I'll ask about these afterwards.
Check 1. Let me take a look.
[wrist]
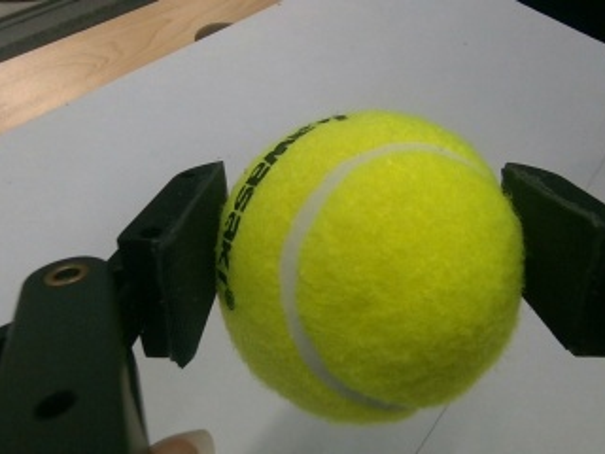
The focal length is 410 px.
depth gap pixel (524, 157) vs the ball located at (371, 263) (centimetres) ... 22.7
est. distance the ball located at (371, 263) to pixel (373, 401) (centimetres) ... 2.4
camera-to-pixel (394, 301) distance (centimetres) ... 5.8
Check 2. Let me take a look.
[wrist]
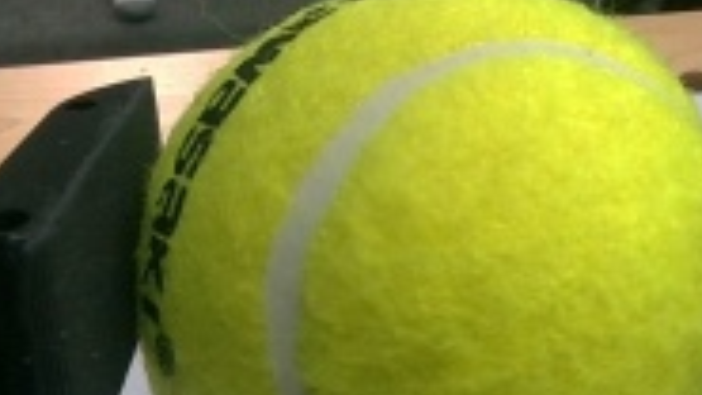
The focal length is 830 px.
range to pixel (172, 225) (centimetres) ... 7.1
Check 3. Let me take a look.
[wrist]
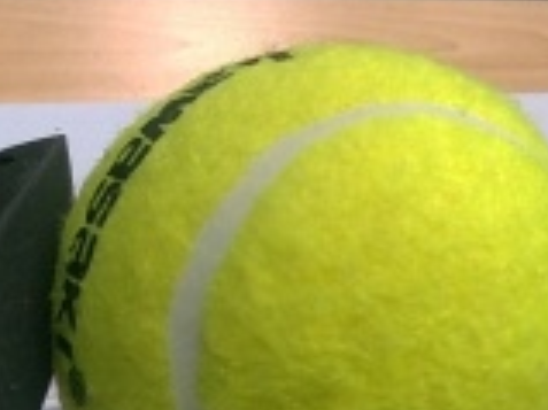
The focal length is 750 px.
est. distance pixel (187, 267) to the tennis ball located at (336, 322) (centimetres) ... 1.3
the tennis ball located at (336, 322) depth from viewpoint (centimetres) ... 5.9
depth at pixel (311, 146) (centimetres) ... 6.3
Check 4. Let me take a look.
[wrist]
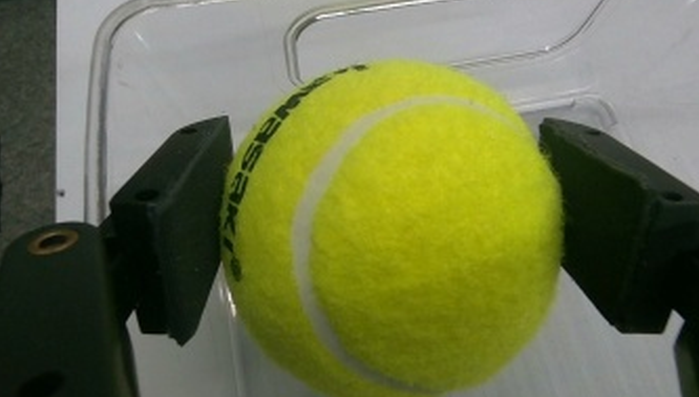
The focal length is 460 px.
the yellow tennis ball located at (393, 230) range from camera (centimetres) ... 5.8
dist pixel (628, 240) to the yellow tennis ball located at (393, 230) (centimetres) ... 4.7
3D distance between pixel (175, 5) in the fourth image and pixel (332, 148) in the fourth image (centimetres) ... 5.6
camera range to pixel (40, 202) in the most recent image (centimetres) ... 80.4
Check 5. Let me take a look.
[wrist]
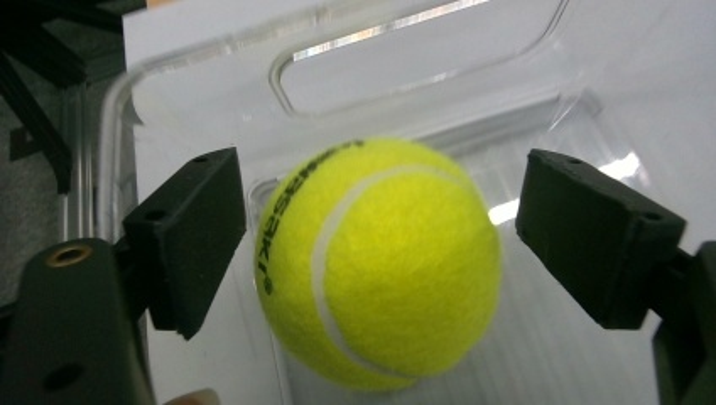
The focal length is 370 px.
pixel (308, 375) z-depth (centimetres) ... 13.0
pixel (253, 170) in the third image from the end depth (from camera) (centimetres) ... 6.2
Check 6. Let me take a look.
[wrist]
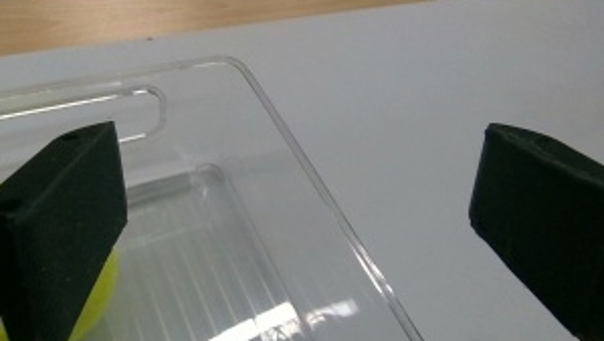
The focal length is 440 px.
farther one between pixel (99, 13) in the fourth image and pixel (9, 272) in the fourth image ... pixel (99, 13) in the fourth image
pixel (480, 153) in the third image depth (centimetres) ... 6.6
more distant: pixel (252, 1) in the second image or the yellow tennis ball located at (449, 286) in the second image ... pixel (252, 1) in the second image
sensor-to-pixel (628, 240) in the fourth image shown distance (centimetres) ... 7.7
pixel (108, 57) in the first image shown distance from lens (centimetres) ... 35.5
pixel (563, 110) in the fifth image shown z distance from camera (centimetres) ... 15.1
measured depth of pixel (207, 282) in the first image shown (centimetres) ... 9.2
